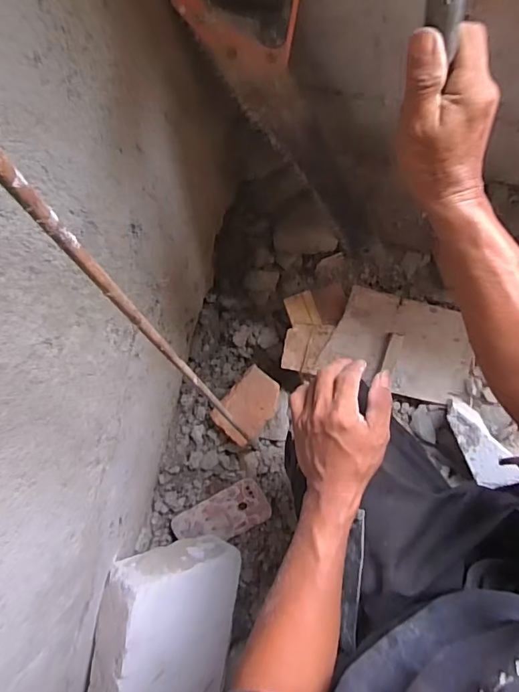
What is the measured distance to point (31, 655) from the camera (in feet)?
1.63

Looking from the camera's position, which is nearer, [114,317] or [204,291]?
[114,317]

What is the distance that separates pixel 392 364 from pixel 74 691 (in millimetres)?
640

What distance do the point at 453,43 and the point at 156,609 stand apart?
0.69m

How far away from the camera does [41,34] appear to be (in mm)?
283

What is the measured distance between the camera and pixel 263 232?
31.29 inches

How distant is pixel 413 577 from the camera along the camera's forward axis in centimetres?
44.7

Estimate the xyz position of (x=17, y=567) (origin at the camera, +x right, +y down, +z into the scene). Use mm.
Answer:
(-212, 193, 418)

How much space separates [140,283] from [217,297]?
0.887 ft

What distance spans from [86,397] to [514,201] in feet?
2.18

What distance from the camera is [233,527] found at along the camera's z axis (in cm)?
79.3

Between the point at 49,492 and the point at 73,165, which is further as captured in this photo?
the point at 49,492

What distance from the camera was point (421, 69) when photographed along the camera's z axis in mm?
302

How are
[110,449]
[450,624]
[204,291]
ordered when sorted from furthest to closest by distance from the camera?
[204,291]
[110,449]
[450,624]

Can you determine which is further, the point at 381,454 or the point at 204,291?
the point at 204,291

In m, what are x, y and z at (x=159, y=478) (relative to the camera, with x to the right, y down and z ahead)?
(-0.163, 0.217, 0.782)

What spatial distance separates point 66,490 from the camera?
1.553 feet

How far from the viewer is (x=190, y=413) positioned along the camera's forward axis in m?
0.78

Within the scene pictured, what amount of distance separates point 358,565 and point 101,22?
0.49 metres

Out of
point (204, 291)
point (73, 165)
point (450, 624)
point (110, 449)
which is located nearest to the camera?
point (73, 165)

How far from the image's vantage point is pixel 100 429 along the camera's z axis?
0.52 metres

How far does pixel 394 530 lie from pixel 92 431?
0.32m

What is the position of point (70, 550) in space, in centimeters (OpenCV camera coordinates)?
(-20.6, 22.3, 52.2)
